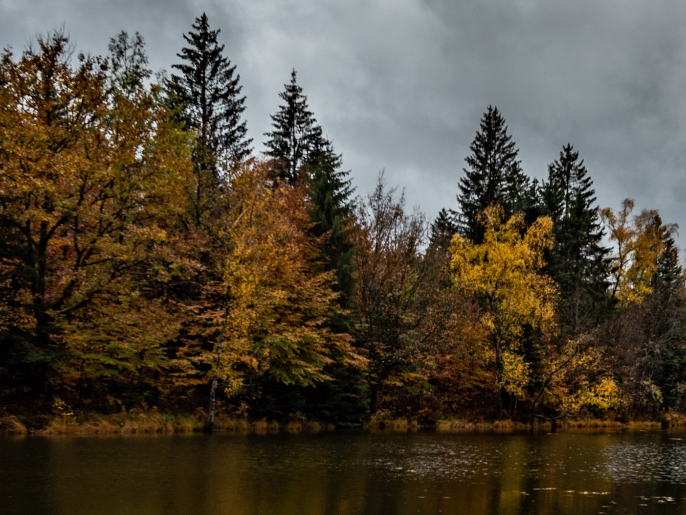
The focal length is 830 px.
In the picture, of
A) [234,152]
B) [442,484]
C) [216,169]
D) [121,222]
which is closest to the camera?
[442,484]

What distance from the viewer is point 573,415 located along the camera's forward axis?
48.5 metres

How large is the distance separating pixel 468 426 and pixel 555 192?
23.4 metres

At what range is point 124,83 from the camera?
35193 millimetres

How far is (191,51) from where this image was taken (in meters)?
55.3

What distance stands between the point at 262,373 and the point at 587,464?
17.8 meters

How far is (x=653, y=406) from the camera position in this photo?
174 ft

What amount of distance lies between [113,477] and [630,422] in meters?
39.6

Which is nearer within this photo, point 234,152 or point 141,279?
point 141,279

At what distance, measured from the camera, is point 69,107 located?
33.8m

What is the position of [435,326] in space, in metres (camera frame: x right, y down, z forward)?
(5.17, 3.82, 44.60)

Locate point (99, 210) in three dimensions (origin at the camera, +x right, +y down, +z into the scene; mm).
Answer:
(-9352, -1657, 34096)

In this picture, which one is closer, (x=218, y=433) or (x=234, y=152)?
(x=218, y=433)

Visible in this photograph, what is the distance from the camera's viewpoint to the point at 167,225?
3884cm

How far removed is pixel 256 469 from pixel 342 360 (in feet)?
58.5

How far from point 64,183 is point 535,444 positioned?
70.0 ft

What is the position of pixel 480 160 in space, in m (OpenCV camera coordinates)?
(10.28, -6.89, 60.90)

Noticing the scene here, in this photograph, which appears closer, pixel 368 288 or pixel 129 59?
pixel 129 59

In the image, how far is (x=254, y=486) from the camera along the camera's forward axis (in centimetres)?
1775

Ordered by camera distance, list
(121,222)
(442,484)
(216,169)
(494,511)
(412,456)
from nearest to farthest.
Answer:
(494,511)
(442,484)
(412,456)
(121,222)
(216,169)

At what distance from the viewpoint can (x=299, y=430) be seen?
38.4 metres

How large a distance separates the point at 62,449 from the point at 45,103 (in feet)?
46.1

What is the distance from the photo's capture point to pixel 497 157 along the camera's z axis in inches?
2393
